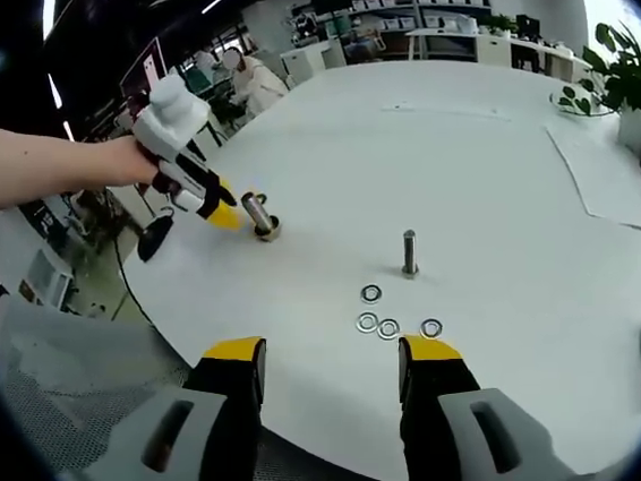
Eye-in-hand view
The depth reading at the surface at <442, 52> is 305 cm.
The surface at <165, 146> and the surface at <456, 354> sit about 27 cm from each other.
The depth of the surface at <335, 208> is 31 cm.
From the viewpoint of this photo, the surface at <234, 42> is 342 cm away.
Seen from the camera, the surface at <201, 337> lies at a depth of 25 cm.
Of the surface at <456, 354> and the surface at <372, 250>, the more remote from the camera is the surface at <372, 250>.
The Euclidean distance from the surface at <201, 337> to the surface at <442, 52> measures 525 cm.
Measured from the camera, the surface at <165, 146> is 19 cm away.
